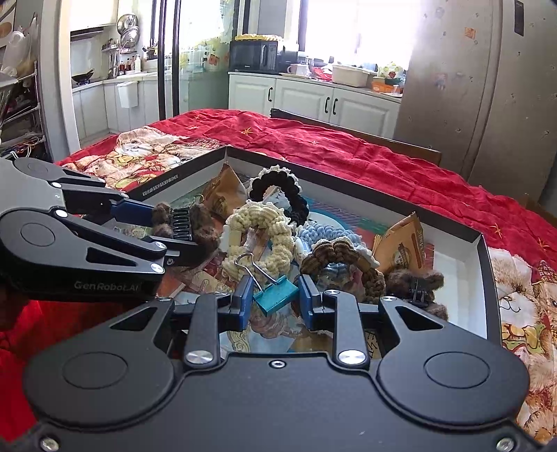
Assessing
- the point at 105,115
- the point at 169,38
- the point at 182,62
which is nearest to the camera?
the point at 169,38

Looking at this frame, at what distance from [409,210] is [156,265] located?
0.231 m

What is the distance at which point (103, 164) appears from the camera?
1.136 ft

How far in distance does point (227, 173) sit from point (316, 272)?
0.116 m

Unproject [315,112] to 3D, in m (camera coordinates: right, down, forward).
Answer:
(0.269, -0.735, 1.680)

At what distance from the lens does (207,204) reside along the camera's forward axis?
0.778 feet

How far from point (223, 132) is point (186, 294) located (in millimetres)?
382

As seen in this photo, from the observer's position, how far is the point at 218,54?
6.076 ft

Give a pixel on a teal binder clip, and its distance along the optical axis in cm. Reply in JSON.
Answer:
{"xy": [277, 294], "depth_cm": 16.1}

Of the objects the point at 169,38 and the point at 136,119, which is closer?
the point at 169,38

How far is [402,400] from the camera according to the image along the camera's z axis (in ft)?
0.125

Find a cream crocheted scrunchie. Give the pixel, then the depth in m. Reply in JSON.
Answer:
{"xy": [265, 236], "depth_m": 0.207}

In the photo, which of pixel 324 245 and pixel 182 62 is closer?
pixel 324 245

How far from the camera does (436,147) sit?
1066 mm

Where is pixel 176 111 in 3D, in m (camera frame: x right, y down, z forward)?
(-0.743, -0.800, 1.712)

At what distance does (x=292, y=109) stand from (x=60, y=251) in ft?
6.134

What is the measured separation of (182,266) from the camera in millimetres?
173

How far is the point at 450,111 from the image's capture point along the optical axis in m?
0.945

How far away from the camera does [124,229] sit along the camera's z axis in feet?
0.710
